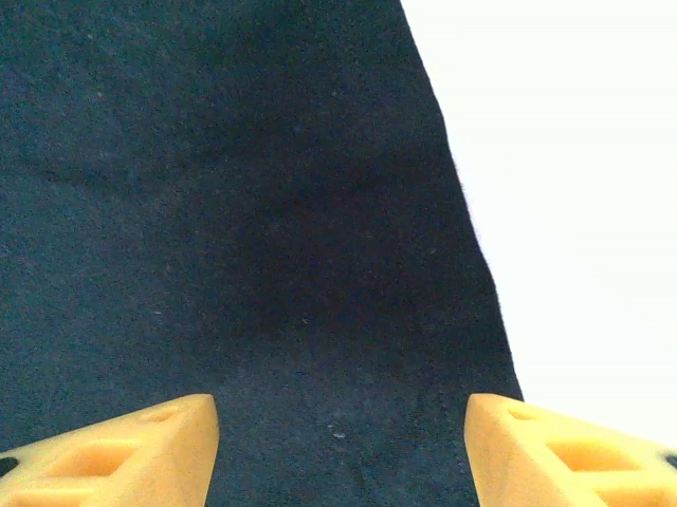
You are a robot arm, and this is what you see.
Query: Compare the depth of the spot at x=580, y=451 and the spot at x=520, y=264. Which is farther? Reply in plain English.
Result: The spot at x=520, y=264.
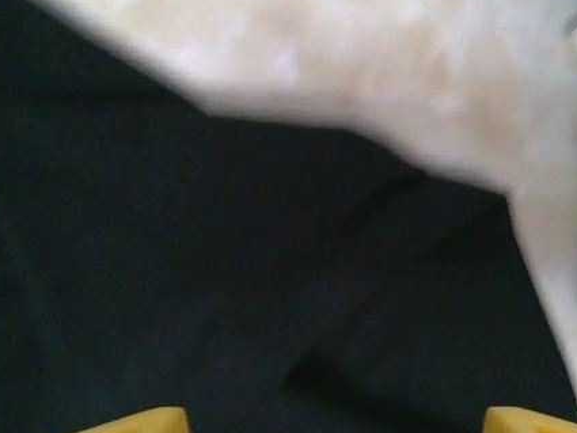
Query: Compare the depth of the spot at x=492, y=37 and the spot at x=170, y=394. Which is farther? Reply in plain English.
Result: The spot at x=492, y=37.
